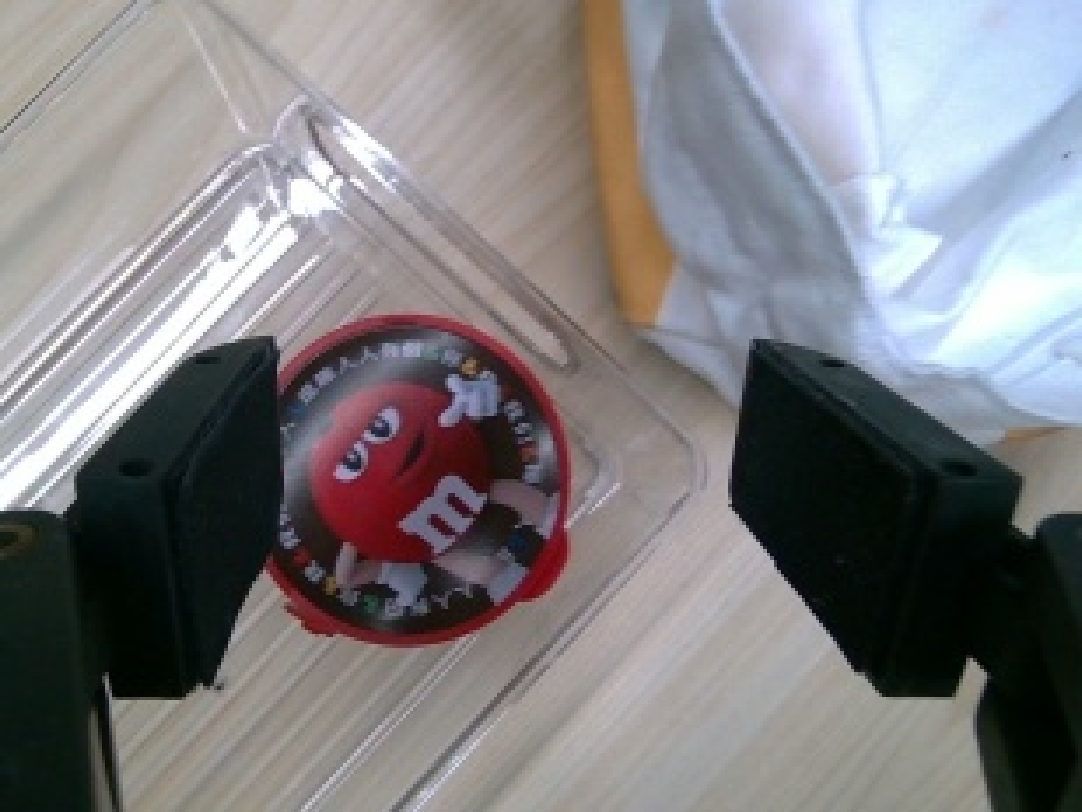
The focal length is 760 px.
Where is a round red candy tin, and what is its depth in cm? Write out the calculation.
Position in the image: (421, 435)
Opposite edges: (416, 316), (416, 642)
Size in pixels = 642 − 316 = 326 px
Real size ≈ 6.2 cm
Distance from the camera = focal length × real size / size in pixels = 760 × 6.2 / 326 = 14.5 cm
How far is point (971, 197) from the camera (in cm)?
23.4
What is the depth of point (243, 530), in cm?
9.0
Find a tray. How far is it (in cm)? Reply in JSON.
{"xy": [180, 211], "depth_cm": 23.6}
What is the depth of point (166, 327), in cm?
23.2
